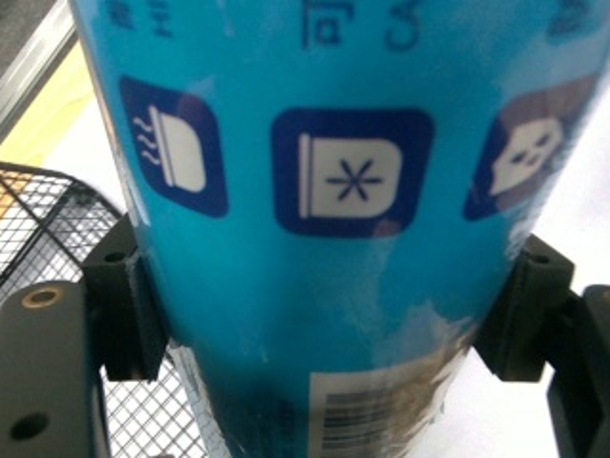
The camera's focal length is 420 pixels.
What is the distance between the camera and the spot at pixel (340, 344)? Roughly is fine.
Estimated at 0.06 meters.
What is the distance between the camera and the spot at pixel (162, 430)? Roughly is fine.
Estimated at 0.32 meters.
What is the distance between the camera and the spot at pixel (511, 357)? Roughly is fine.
Estimated at 0.09 meters.
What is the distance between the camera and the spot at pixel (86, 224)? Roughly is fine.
Estimated at 0.33 meters.
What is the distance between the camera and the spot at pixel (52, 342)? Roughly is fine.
Estimated at 0.06 meters.
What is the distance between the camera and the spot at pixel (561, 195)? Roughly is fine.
Estimated at 0.30 meters.
